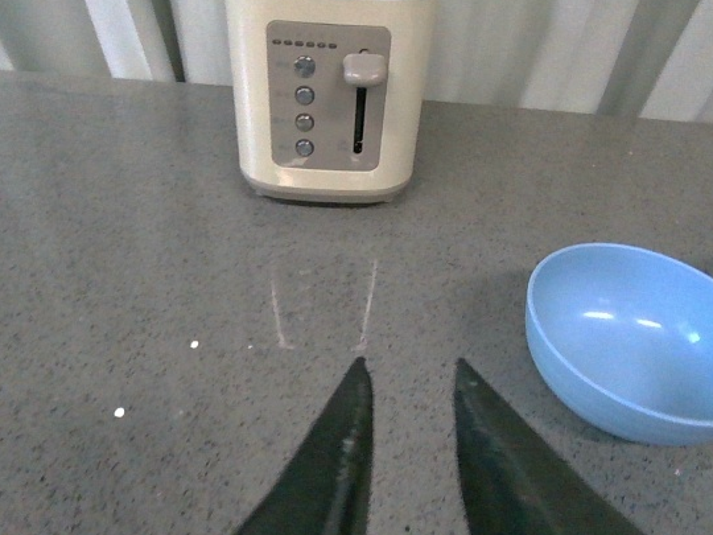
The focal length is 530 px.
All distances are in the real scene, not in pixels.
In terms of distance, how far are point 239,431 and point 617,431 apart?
0.690 feet

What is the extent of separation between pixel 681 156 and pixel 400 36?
421 millimetres

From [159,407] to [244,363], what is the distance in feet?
0.196

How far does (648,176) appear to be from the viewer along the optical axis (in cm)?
56.7

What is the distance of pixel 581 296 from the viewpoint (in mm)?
383

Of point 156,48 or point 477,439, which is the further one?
point 156,48

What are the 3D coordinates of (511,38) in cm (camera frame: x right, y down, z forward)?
(18.4, -27.1, 62.2)

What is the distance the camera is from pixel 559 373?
0.285 metres

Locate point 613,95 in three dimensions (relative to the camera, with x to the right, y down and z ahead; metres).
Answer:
(0.336, -0.225, 0.684)

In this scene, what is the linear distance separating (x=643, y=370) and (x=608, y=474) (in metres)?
0.084

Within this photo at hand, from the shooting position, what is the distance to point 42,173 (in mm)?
507

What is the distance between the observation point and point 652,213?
0.509 m

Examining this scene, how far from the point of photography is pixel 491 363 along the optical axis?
0.362m

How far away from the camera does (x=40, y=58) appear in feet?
2.247

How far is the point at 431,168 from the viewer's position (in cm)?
55.2

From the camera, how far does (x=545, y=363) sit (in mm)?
295

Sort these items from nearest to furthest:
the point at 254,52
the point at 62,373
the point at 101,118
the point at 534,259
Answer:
the point at 62,373
the point at 254,52
the point at 534,259
the point at 101,118

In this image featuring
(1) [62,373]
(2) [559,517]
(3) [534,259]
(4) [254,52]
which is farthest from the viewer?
(3) [534,259]

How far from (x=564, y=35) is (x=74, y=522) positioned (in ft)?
2.116

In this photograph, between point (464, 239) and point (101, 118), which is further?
point (101, 118)

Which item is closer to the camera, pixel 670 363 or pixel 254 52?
pixel 670 363

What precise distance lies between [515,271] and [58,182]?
0.427 m

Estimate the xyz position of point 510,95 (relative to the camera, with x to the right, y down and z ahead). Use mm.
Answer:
(196, -219, 670)
